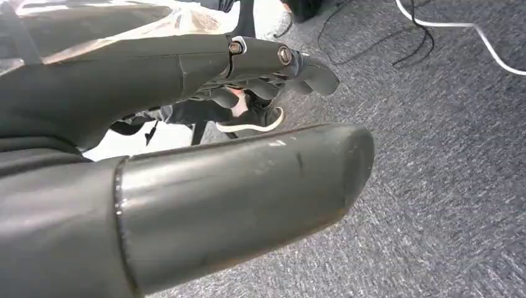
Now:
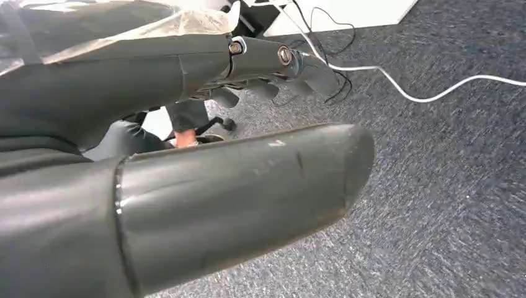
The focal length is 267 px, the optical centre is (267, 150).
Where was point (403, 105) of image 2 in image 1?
[496, 77]
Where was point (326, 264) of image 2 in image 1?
[367, 241]
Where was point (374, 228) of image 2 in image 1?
[431, 213]
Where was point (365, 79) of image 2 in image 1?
[449, 41]
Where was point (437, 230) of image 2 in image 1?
[513, 230]
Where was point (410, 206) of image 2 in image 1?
[481, 197]
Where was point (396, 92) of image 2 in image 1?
[490, 59]
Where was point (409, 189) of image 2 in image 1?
[484, 178]
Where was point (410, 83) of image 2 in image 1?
[512, 50]
